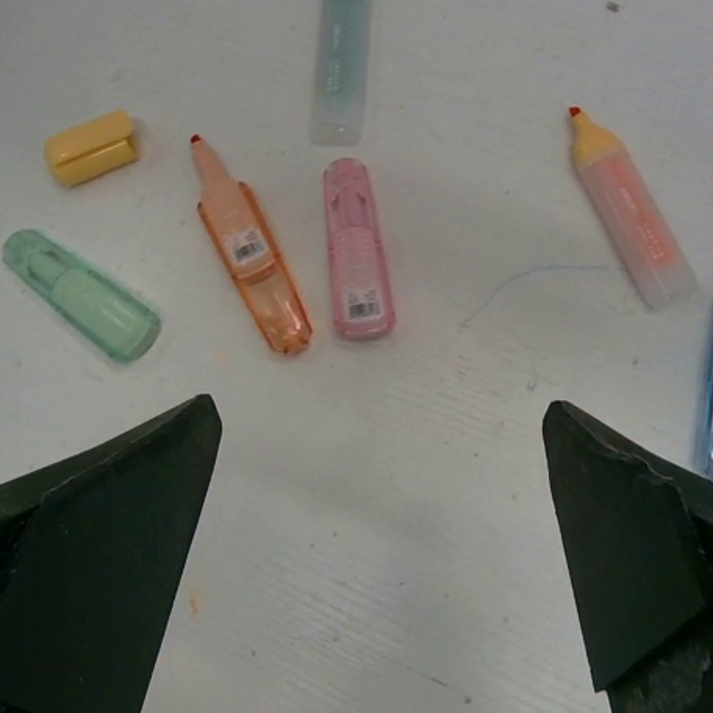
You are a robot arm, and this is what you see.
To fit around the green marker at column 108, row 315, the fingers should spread 24 millimetres.
